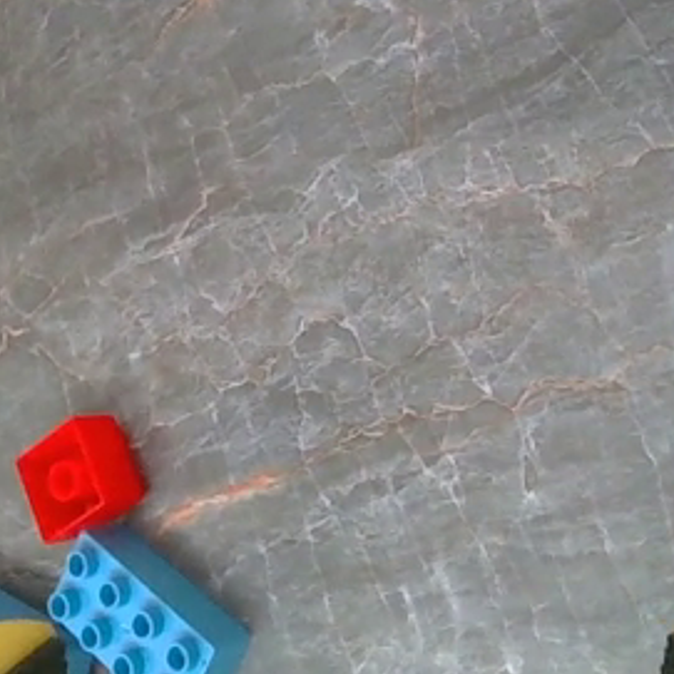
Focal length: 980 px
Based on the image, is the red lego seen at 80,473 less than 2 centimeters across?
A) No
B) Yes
A)
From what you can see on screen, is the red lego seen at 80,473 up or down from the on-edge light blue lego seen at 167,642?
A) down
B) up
B)
